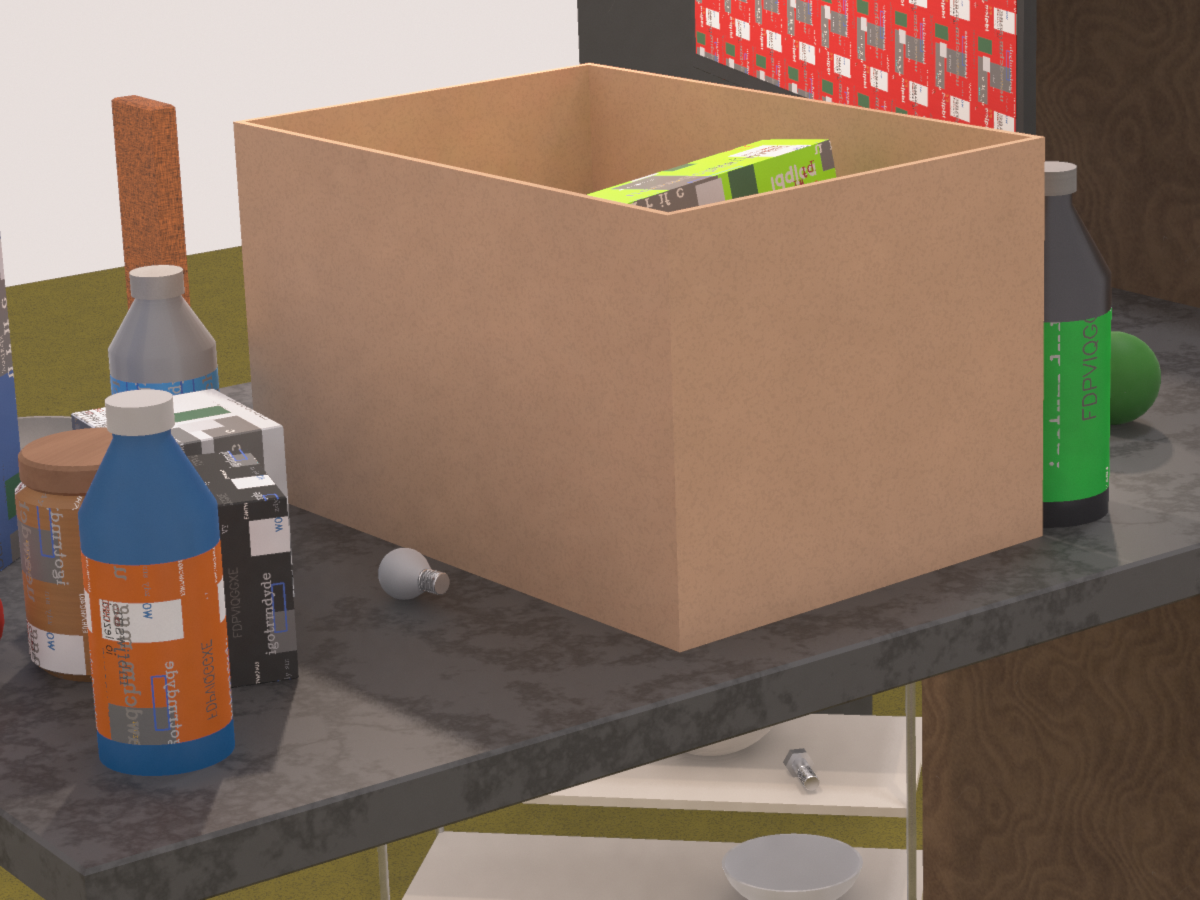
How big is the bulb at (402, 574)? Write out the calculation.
Physical size ≈ 3.7 cm
Opposite edges: (378, 574), (446, 574)
Size in the image = 446 - 378 = 68 px
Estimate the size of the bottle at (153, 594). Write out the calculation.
Physical size ≈ 17.4 cm
Opposite edges: (138, 390), (168, 774)
Size in the image = √((168 - 138)² + (774 - 390)²) = 385 px
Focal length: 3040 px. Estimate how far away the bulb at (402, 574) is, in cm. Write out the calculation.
Depth = focal length · physical size / size in the image = 3040 · 3.7 / 68 = 165.4 cm
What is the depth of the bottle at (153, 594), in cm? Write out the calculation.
Depth = focal length · physical size / size in the image = 3040 · 17.4 / 385 = 137.4 cm
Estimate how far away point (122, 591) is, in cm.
134.9
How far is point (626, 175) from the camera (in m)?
1.868
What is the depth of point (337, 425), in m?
1.705
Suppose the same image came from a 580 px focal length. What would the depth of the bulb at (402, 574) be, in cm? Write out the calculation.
Depth = focal length · physical size / size in the image = 580 · 3.7 / 68 = 31.6 cm
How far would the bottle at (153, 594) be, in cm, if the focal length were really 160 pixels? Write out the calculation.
Depth = focal length · physical size / size in the image = 160 · 17.4 / 385 = 7.2 cm
